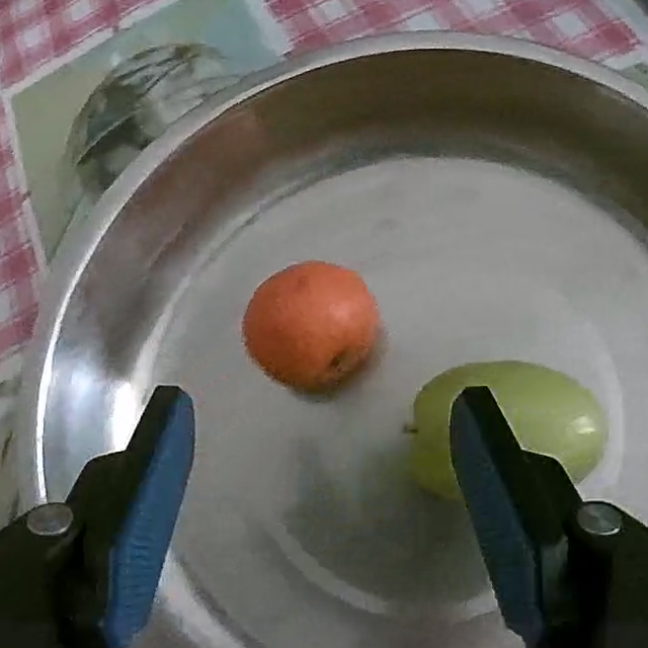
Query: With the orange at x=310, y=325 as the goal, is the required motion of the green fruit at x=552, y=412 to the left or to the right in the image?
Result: Left
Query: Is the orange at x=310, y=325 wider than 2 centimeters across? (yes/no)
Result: Yes
